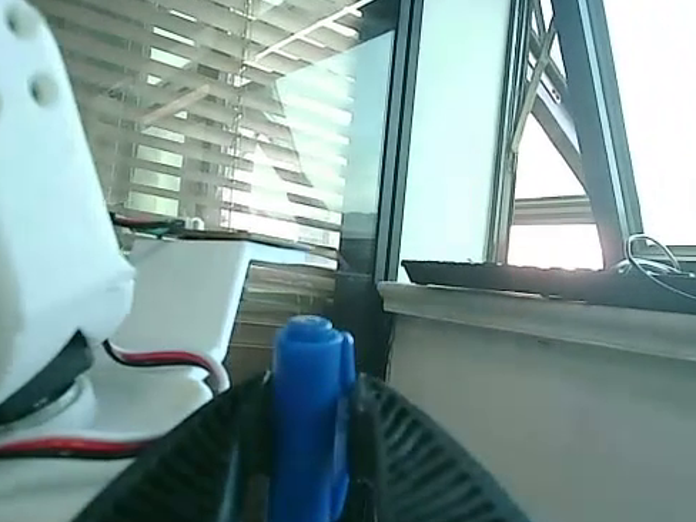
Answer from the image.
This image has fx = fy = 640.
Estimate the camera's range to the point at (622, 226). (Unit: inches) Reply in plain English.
In camera coordinates, the point at (622, 226) has a depth of 35.1 in.
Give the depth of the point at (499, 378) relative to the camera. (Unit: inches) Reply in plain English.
Relative to the camera, the point at (499, 378) sits at a depth of 23.3 in.
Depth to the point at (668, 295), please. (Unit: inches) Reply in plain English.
In this image, the depth of the point at (668, 295) is roughly 17.2 in.
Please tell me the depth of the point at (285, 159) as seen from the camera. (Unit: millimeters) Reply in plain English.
The estimated depth of the point at (285, 159) from the camera is 734 mm.
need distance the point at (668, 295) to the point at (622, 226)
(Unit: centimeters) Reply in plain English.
From the point at (668, 295) to the point at (622, 226) it is 48.8 cm.
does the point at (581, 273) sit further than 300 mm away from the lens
Yes.
